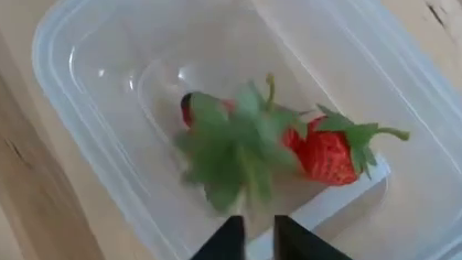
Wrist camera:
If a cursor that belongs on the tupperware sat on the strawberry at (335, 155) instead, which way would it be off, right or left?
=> right
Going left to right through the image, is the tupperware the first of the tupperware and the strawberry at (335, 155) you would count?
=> yes
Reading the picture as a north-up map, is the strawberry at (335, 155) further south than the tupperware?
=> yes
